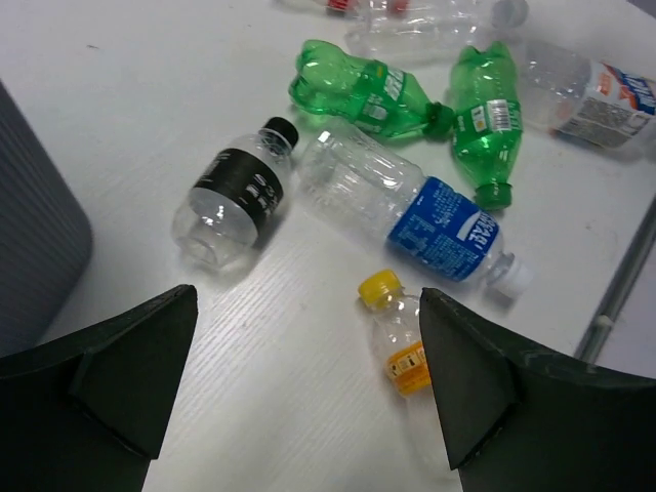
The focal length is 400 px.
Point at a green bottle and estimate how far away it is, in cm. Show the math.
Position in the image: (372, 94)
Edge pixels: (296, 69), (451, 126)
Size in pixels = sqrt((451 - 296)^2 + (126 - 69)^2) = 165 px
Actual size ≈ 15.9 cm
Distance = focal length * actual size / size in pixels = 400 * 15.9 / 165 = 38.5 cm
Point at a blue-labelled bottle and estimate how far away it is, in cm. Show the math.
Position in the image: (365, 190)
Edge pixels: (305, 152), (524, 289)
Size in pixels = sqrt((524 - 305)^2 + (289 - 152)^2) = 258 px
Actual size ≈ 22.1 cm
Distance = focal length * actual size / size in pixels = 400 * 22.1 / 258 = 34.3 cm
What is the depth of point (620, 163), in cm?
43.7
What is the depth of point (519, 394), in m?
0.073
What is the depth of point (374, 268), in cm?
34.7
